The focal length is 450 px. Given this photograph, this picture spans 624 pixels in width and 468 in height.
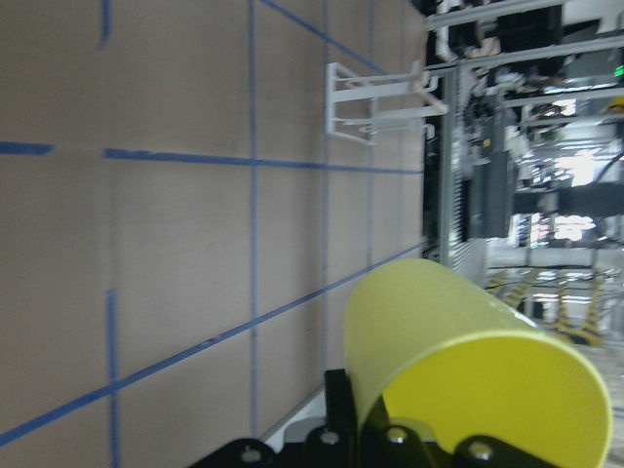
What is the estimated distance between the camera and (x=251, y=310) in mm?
681

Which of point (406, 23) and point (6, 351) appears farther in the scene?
point (406, 23)

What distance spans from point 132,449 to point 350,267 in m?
0.610

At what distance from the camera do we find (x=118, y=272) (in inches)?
18.45

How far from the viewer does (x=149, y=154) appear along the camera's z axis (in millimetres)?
500

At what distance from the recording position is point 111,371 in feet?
1.526

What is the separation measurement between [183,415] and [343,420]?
1.643 feet

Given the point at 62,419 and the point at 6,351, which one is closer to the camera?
the point at 6,351

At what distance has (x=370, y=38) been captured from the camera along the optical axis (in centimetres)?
105.6

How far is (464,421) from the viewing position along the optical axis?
178 mm

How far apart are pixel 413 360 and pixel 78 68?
43.3 centimetres

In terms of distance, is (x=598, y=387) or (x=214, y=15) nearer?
(x=598, y=387)

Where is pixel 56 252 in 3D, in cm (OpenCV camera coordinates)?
(-23.4, 1.5, 40.8)

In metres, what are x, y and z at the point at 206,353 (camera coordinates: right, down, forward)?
(-0.142, 0.154, 0.593)

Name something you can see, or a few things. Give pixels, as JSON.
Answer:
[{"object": "tumbler", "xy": [458, 352]}]

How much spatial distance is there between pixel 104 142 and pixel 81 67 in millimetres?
71

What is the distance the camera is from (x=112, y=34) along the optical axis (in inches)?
17.85

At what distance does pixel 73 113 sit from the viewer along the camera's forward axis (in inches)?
16.51
